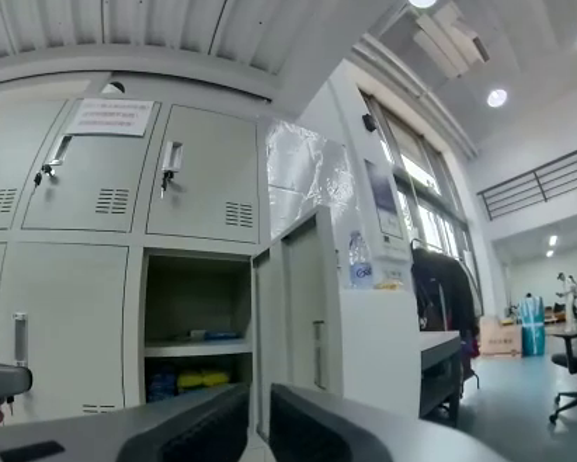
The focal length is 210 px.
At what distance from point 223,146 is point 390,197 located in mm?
1652

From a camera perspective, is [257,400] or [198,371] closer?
[257,400]

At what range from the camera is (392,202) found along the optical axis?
1.811m

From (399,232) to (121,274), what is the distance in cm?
184.7

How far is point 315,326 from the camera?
0.897 feet

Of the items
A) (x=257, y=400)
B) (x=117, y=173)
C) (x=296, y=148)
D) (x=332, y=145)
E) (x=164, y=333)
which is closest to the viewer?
(x=257, y=400)

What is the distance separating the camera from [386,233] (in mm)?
1586

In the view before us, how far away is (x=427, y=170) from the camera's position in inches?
151.92

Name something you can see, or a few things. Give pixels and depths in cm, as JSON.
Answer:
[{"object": "door", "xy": [295, 322], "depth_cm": 31.5}]

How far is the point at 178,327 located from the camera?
650mm

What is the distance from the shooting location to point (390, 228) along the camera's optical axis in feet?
5.410

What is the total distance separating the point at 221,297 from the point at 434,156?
222.53 inches

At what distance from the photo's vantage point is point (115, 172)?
40.0 cm

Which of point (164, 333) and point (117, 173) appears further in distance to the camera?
point (164, 333)

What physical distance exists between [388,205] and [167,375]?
1.864 metres

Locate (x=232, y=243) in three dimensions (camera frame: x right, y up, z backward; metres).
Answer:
(-0.128, -0.027, -0.476)

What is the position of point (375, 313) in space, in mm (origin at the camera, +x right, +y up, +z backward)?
(248, -219, -547)

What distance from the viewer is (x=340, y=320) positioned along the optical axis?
0.801ft
